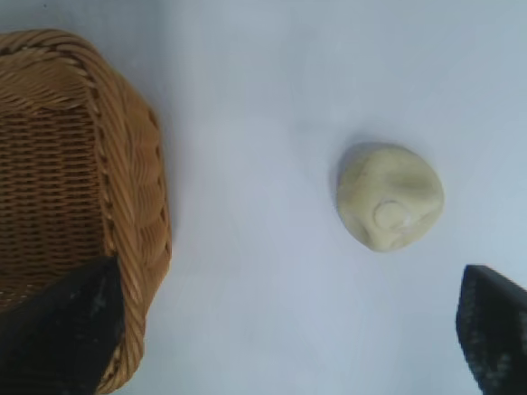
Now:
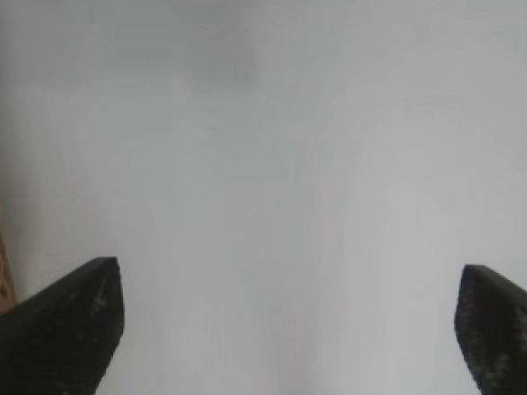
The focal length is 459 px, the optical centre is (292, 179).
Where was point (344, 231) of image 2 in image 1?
[476, 156]
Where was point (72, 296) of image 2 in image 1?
on the gripper
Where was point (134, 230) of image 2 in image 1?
[270, 148]
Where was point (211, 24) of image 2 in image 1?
out of view
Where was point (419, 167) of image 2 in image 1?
out of view
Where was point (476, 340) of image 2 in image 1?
on the gripper
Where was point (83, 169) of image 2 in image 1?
[231, 91]
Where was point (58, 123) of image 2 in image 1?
[214, 50]
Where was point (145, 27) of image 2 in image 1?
out of view
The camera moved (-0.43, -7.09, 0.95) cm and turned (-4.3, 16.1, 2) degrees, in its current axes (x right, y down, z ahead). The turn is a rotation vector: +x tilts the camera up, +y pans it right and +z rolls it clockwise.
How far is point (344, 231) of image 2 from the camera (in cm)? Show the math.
Match in image 1: (476, 156)
Lens distortion: small
With the camera's turn undone = (476, 156) rotated by (4.3, -16.1, -2) degrees = (337, 120)
Parallax in y = 120 - 231 = -111 px
Pixels from centre = 120 - 179 = -59 px
Depth = (focal length * move down - pixels from centre * move ahead) / parallax = (459 * (-7.09) - (-59) * 0.95) / (-111) = (-3254.31 - (-56.05)) / (-111) = -3198.26 / (-111) = 28.8 cm
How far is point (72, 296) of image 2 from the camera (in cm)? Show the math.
Match in image 1: it moves with the camera, so can't triangulate
Estimated depth: about 9.5 cm
